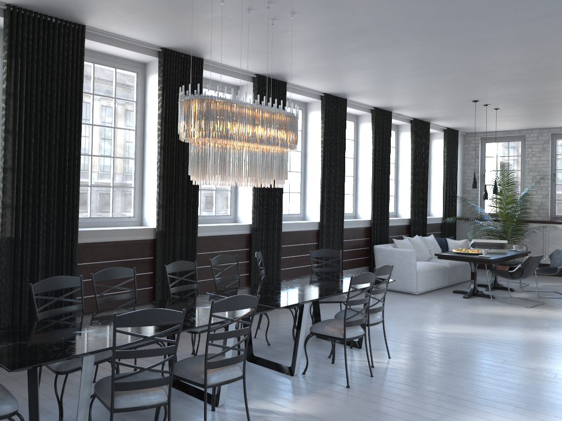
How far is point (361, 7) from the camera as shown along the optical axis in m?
4.35

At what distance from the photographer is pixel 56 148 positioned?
4.77 m

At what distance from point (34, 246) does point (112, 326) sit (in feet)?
5.96

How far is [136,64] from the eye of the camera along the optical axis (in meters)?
5.86

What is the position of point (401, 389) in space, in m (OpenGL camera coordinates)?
(1.01, -1.67, -4.08)

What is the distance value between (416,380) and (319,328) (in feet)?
3.17

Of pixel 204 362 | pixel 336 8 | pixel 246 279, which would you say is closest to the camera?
pixel 204 362

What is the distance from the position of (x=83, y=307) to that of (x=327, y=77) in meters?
4.55

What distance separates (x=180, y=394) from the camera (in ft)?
12.7

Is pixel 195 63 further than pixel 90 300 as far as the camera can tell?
Yes

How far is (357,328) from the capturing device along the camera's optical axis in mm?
4318

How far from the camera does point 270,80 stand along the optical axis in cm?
696

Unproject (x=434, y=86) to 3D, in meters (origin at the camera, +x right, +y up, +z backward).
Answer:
(2.31, 1.57, -7.32)

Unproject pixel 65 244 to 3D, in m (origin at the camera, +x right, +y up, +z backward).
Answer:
(-2.15, -0.54, -4.85)

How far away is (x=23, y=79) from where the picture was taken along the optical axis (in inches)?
178

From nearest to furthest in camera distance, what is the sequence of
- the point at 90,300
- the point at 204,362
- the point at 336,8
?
the point at 204,362, the point at 336,8, the point at 90,300

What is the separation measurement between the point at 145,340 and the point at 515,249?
25.6ft

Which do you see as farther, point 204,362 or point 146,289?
point 146,289

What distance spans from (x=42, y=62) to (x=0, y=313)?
7.78ft

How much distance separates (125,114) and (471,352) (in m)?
4.70

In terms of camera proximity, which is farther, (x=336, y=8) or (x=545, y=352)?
(x=545, y=352)

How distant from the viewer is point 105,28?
504 centimetres

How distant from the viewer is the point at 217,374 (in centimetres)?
315
